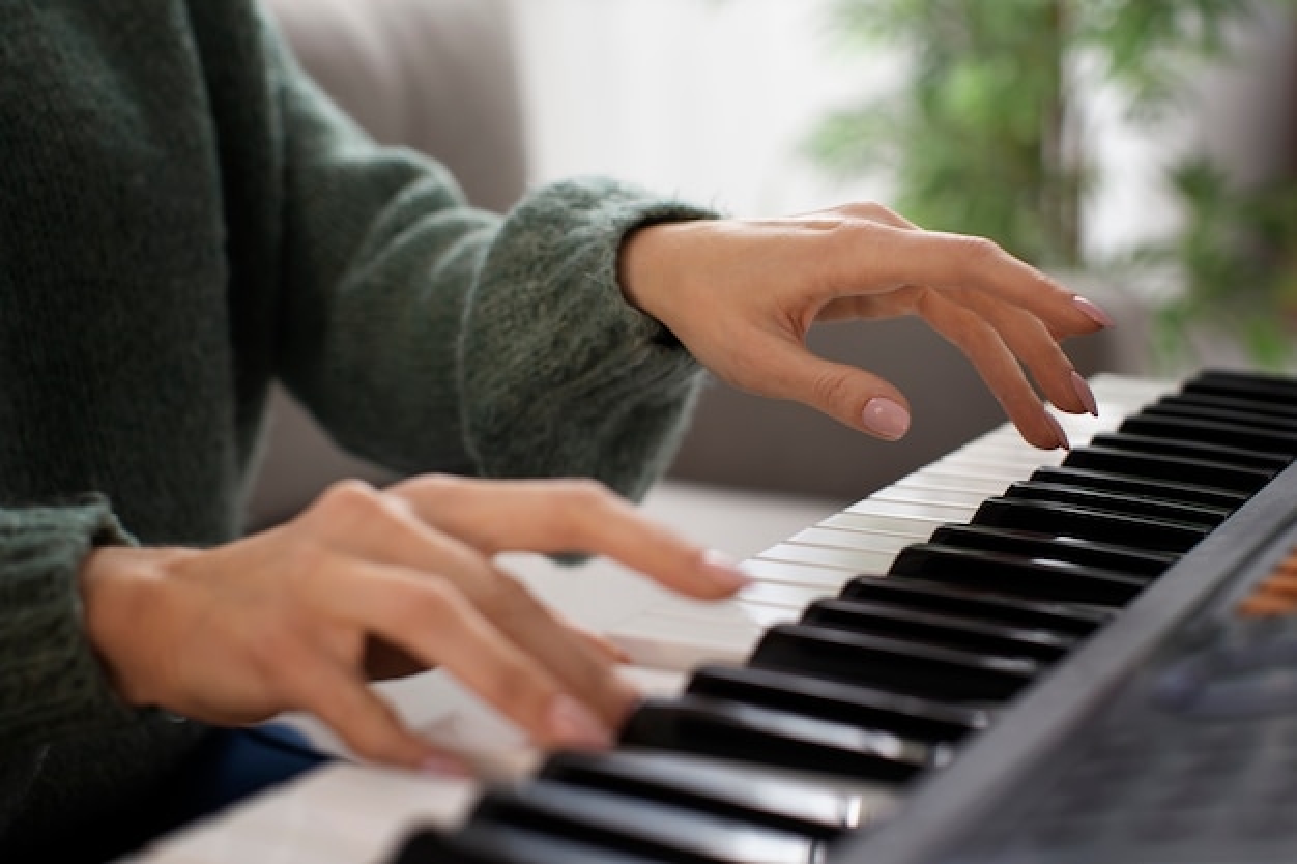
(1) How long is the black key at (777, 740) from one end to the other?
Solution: 7.6 centimeters.
